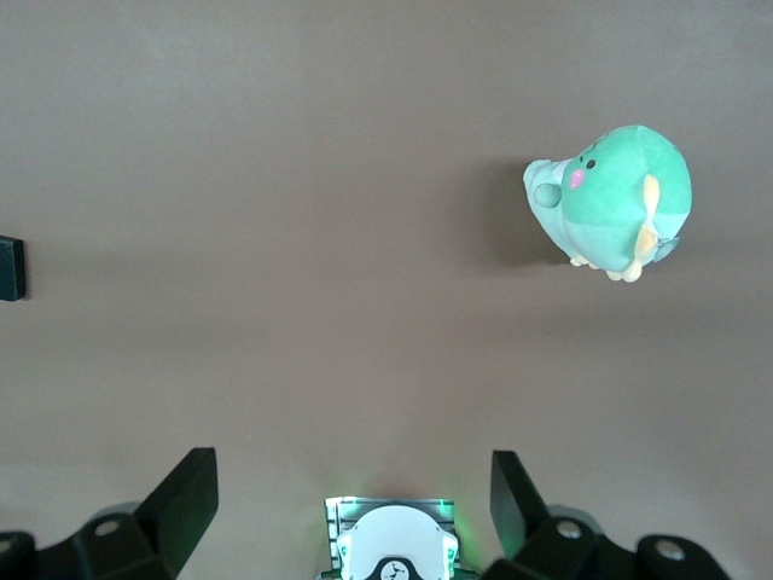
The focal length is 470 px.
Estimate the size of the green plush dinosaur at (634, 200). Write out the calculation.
True span ≈ 15.3 cm
Edges: (548, 235), (690, 179)
Span in pixels = √((690 − 548)² + (235 − 179)²) = 153 px
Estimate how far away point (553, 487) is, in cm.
69.3
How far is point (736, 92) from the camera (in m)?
0.508
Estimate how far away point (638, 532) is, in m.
0.713
